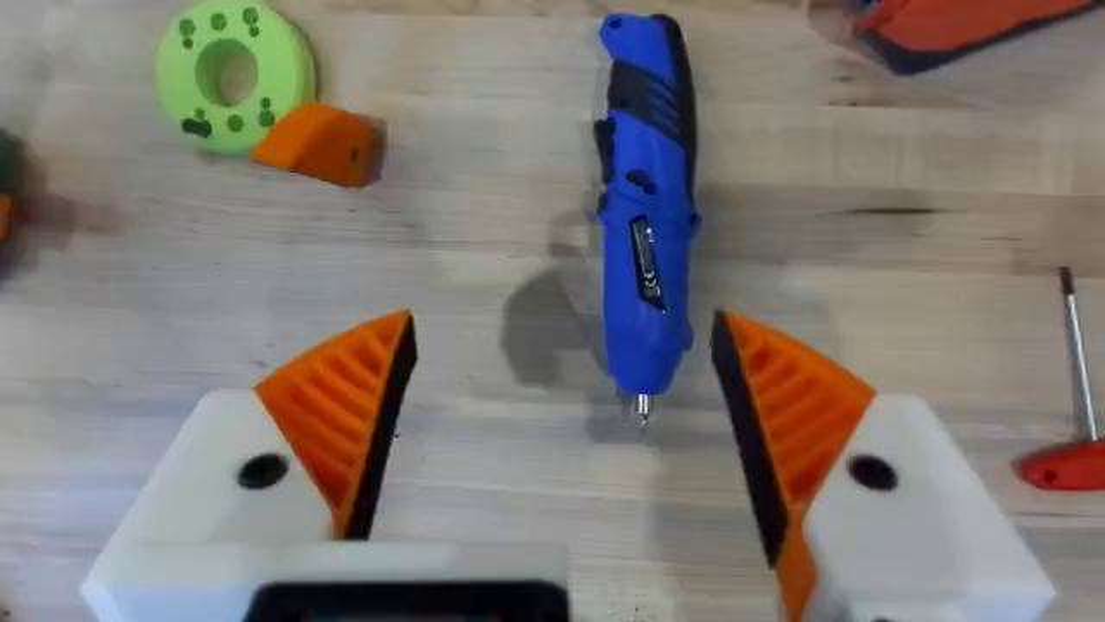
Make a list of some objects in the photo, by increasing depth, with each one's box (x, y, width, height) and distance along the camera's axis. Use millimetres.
1. orange plastic piece: [250, 102, 128, 85]; 313 mm
2. blue electric screwdriver: [594, 14, 105, 413]; 329 mm
3. orange plastic piece: [1015, 441, 90, 51]; 351 mm
4. red screwdriver: [1015, 266, 90, 225]; 352 mm
5. green round disc: [157, 0, 159, 154]; 357 mm
6. dark green object: [0, 130, 19, 64]; 389 mm
7. orange and black object: [0, 131, 19, 109]; 389 mm

